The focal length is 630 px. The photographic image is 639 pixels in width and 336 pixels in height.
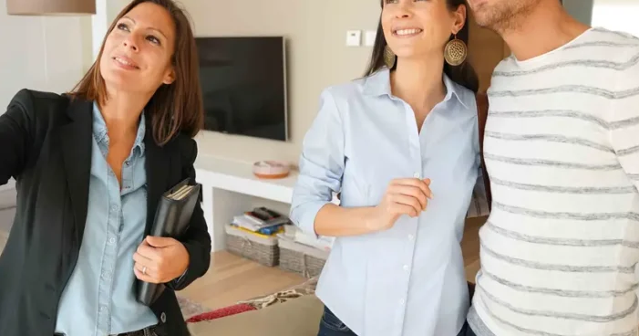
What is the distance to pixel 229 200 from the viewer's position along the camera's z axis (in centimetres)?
453

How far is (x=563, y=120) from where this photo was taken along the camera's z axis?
3.54ft

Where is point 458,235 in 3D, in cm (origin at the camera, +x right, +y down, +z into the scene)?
(28, 14, 130)

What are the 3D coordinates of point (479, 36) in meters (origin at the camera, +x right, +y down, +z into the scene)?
(0.94, -0.78, 3.74)

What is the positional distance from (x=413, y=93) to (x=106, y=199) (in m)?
0.67

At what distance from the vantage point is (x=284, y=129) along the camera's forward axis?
14.0ft

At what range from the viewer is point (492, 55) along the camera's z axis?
381cm

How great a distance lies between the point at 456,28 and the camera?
136 centimetres

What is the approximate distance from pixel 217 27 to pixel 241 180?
123 centimetres

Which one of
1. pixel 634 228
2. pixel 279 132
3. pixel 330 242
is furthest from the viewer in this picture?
pixel 279 132

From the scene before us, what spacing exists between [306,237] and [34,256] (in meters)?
2.92

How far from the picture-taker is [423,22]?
1.28 metres

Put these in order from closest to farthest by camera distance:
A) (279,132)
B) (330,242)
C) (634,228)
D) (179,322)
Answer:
(634,228) < (179,322) < (330,242) < (279,132)

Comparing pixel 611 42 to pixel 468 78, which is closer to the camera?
pixel 611 42

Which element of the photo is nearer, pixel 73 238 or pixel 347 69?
pixel 73 238

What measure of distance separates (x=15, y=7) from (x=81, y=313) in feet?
11.5

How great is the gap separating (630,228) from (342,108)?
1.91 feet

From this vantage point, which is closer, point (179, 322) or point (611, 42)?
point (611, 42)

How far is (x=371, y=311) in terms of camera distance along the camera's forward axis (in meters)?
1.28

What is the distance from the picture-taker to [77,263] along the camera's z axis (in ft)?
3.82

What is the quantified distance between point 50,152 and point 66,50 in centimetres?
508

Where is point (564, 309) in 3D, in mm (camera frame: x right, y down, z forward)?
(419, 242, 1093)

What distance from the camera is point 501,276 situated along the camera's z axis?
3.82 ft
